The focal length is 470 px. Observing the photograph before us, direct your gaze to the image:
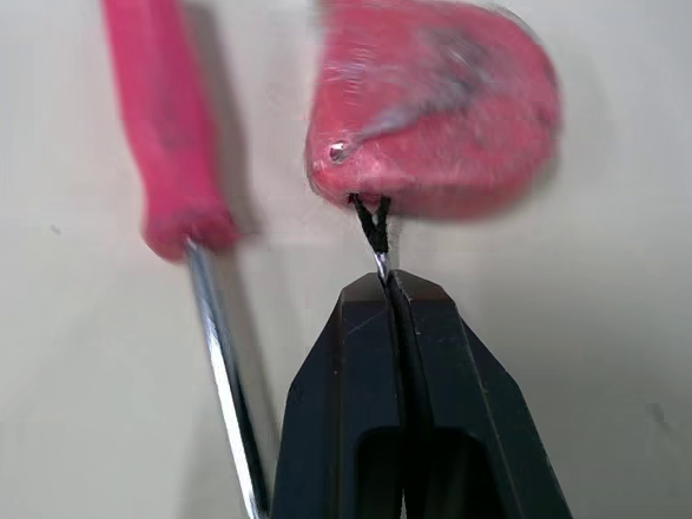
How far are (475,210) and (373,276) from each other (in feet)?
0.096

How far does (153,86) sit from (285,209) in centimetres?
4.0

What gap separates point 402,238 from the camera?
10.6 centimetres

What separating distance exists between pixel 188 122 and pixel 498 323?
8.0cm

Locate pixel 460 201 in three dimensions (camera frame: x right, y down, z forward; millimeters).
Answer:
(25, -13, 102)

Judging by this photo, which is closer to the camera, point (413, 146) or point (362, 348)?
point (362, 348)

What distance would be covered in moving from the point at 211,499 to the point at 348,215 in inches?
2.52

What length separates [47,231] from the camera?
0.105 meters

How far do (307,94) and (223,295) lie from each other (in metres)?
0.057

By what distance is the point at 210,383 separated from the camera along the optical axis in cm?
9.2

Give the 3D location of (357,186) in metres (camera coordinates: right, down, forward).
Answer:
(0.002, -0.015, 0.098)

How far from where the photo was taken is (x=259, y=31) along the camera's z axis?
129mm

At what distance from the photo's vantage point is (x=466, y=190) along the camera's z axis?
0.320 ft

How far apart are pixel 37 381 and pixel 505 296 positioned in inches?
3.91

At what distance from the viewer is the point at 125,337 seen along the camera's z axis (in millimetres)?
96

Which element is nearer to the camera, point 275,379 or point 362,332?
point 362,332

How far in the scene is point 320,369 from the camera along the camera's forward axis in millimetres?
67

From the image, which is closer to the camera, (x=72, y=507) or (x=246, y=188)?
(x=72, y=507)

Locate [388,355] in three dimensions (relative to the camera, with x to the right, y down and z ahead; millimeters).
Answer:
(6, 14, 66)

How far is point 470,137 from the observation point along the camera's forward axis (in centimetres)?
9.7

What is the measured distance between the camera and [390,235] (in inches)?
4.20
